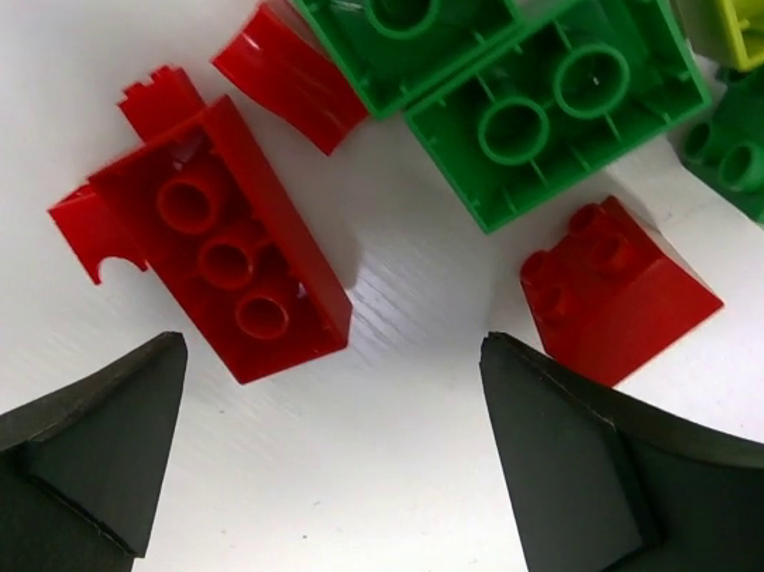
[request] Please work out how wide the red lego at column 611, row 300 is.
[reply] 1.3 inches
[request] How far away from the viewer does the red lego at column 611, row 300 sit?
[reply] 4.5 inches
